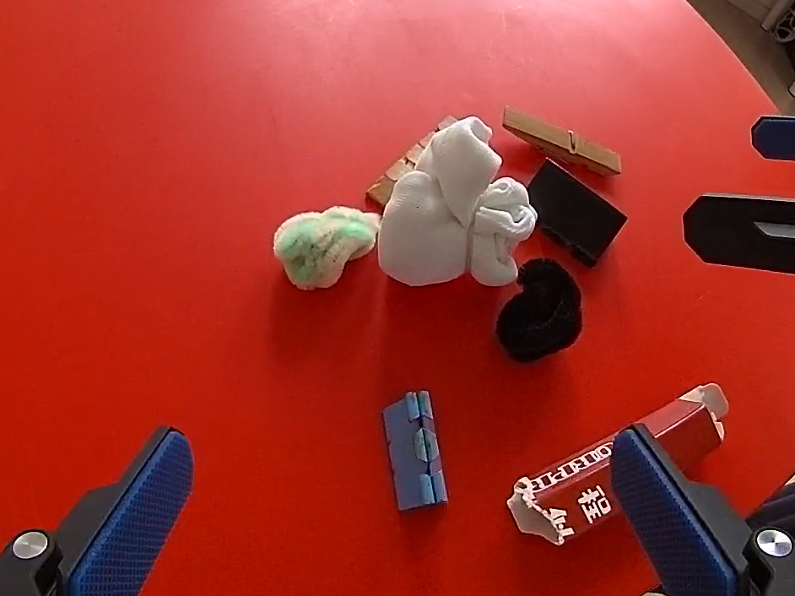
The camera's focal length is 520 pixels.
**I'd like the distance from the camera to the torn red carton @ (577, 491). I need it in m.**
0.141 m

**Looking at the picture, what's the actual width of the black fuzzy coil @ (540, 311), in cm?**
2.6 cm

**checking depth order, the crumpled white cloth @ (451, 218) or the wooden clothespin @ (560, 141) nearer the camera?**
The crumpled white cloth

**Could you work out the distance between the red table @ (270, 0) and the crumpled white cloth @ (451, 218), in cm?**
18.1 cm

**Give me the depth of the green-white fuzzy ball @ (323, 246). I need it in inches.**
6.3 in

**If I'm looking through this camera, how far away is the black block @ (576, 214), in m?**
0.192 m

